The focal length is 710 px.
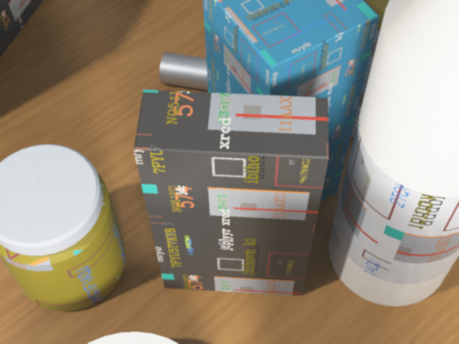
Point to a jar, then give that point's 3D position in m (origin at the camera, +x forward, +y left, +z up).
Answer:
(58,228), at (0.420, 0.102, -0.033)

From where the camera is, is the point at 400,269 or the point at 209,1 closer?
the point at 209,1

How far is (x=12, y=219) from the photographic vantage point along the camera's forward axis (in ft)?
1.39

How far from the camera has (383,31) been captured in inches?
12.96

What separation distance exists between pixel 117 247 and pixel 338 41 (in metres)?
0.21

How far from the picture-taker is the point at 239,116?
36.6cm

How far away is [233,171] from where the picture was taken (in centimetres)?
36.9

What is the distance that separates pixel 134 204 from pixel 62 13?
21.8 cm

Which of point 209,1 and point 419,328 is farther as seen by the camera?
point 419,328

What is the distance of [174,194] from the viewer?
393 mm

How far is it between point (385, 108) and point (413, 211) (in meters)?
0.07

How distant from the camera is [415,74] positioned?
31.1 centimetres

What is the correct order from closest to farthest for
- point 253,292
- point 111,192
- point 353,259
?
point 353,259
point 253,292
point 111,192

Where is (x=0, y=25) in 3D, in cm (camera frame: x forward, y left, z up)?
(61.0, 19.8, 12.6)

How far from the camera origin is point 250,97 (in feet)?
1.22

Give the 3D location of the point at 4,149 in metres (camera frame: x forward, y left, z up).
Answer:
(0.575, 0.183, 0.018)

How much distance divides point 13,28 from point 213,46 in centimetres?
27.5

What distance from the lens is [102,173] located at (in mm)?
562
